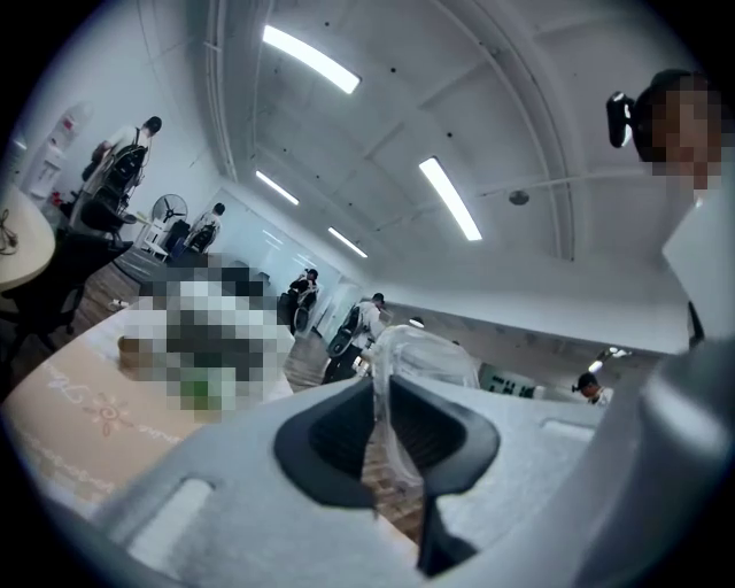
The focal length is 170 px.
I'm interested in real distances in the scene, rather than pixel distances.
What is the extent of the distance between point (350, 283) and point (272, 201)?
3.415 metres

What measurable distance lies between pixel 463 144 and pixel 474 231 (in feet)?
3.945

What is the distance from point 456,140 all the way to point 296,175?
3.833 meters

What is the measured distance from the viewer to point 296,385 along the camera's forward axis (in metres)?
2.107

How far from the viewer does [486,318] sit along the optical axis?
2655 millimetres

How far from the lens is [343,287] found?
5626 mm

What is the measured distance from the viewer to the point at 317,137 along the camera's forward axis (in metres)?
2.604

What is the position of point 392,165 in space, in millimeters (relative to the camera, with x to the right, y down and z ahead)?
(315, -2188, 2670)

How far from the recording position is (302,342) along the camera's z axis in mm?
4252

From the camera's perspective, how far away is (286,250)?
14.719 feet

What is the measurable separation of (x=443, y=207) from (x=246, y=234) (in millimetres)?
4741

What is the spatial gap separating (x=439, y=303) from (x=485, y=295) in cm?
96.7

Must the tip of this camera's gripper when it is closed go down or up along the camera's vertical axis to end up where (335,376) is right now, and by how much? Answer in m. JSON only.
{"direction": "down", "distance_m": 1.303}

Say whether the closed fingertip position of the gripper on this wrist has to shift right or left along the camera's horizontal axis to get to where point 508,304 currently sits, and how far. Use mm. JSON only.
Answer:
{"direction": "right", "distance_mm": 2231}

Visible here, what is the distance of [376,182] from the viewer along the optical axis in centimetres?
320.6

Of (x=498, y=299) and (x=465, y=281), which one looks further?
(x=465, y=281)

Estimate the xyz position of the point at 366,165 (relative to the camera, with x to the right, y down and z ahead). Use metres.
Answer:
(-0.141, -2.367, 2.896)

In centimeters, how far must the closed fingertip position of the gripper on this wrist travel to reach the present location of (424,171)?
205.9

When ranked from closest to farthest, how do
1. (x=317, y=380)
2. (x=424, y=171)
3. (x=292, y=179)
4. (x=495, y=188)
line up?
(x=424, y=171)
(x=495, y=188)
(x=317, y=380)
(x=292, y=179)

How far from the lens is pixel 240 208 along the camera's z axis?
3.631 meters

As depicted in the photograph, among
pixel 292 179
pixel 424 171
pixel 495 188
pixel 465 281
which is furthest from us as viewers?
pixel 292 179

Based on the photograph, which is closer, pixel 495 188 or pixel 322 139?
pixel 495 188

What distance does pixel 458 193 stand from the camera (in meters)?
1.657

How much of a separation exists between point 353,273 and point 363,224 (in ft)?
5.399

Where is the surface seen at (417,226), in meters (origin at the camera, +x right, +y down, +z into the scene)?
(1.028, -1.503, 3.933)

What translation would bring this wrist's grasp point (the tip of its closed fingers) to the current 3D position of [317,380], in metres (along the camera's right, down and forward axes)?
(-0.949, 1.461, 2.498)

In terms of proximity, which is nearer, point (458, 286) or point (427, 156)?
point (427, 156)
